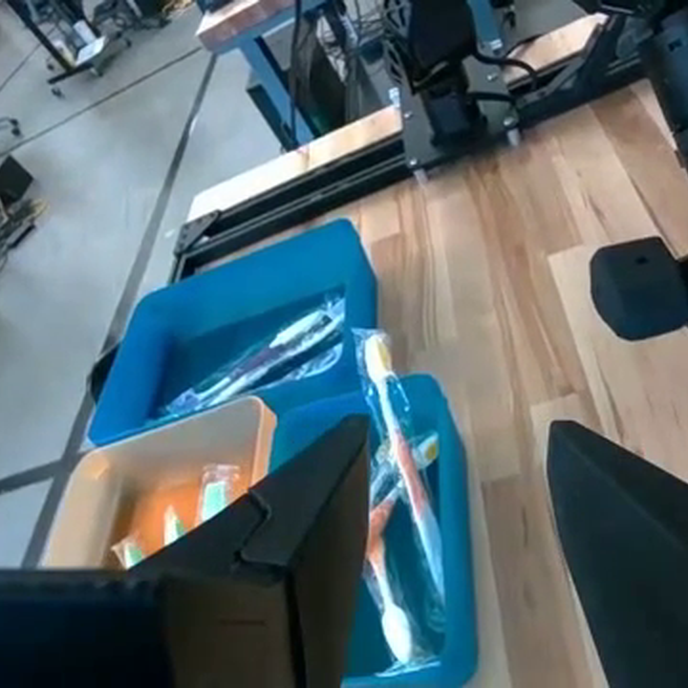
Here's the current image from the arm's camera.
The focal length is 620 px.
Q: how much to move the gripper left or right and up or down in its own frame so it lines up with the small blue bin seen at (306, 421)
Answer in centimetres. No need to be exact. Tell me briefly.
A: The gripper should go 8 centimeters left and 15 centimeters down.
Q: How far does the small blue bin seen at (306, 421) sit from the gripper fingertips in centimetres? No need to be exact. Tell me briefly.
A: Estimated at 35 centimeters.
